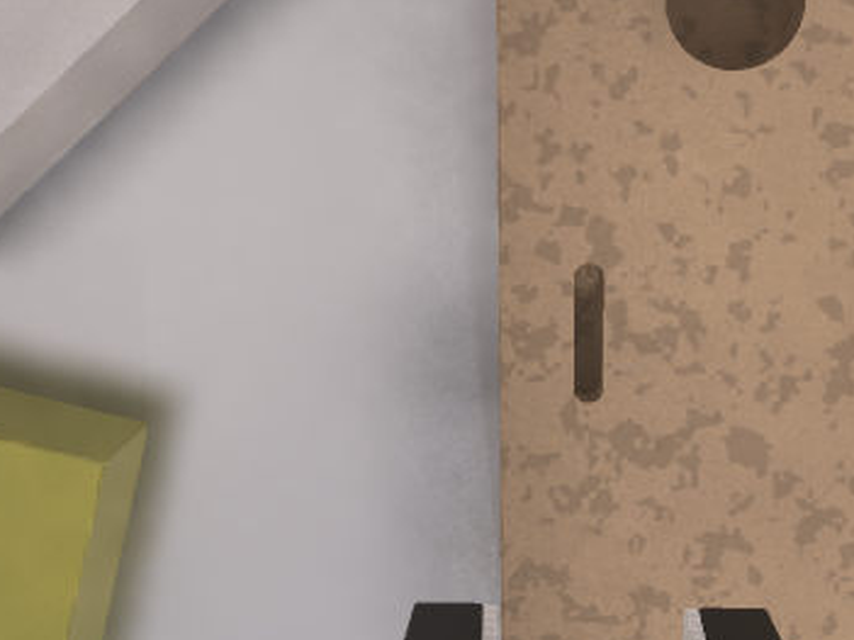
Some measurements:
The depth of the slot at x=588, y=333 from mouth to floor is 0.6 cm.
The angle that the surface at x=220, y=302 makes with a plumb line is 90 deg.
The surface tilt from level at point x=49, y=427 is 90 deg.
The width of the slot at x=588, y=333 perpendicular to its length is 0.5 cm.
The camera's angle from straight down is 11 deg.
